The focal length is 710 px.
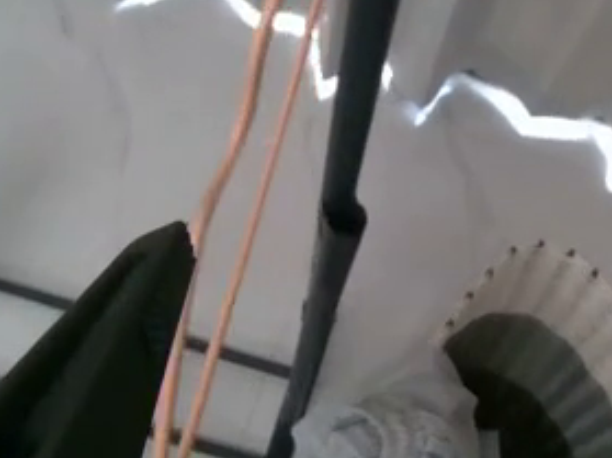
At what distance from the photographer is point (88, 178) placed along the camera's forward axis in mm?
1256

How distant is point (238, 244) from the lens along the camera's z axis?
1.225m

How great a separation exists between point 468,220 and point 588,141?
306 millimetres

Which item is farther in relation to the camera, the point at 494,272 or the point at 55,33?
the point at 55,33

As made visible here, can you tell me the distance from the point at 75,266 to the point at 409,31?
2.194 feet

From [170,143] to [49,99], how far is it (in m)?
0.219

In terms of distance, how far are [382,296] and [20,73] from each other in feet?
2.424

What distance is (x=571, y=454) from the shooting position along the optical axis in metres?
0.935

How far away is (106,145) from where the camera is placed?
1283 mm

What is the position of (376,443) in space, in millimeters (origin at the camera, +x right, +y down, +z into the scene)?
(62, 189, 618)

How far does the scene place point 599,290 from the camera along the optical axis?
75.8cm

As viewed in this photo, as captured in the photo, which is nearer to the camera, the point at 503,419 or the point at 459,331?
the point at 459,331

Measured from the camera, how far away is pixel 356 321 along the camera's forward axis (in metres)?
1.177

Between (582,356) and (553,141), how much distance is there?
0.608 m

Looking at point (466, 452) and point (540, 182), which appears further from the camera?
point (540, 182)

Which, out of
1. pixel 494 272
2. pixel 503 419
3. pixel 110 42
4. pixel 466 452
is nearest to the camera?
pixel 466 452

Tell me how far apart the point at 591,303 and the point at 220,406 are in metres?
0.592

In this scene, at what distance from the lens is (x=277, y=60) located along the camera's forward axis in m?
1.371

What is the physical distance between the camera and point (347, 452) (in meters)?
0.658

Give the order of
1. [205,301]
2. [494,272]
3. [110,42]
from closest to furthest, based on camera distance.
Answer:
[494,272]
[205,301]
[110,42]

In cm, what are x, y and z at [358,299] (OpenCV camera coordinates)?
(9.1, 11.8, 119.2)

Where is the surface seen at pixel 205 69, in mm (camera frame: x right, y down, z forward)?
(-178, -291, 1358)

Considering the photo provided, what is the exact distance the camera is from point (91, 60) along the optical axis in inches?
53.11
